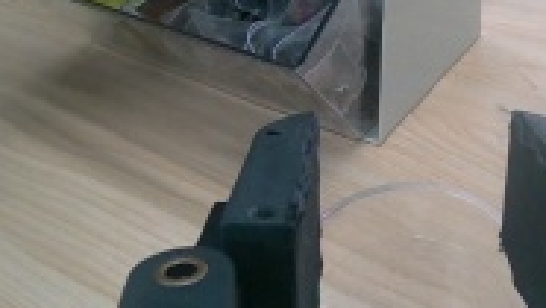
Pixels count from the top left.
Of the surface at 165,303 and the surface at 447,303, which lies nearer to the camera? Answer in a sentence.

For the surface at 165,303 versus the surface at 447,303, closer to the camera is the surface at 165,303.

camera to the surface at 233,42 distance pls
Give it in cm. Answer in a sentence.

Measured from the camera, the surface at 233,42 is 34.9 cm away.

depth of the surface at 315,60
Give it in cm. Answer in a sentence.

From the viewpoint of this photo, the surface at 315,60 is 28.7 cm away.

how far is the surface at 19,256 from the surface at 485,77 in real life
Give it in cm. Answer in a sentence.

Measured point to point, the surface at 485,77 and the surface at 19,256 are 27.4 cm apart.

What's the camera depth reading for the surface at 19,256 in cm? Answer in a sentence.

The z-distance from the camera to the surface at 19,256 is 33.9 cm.

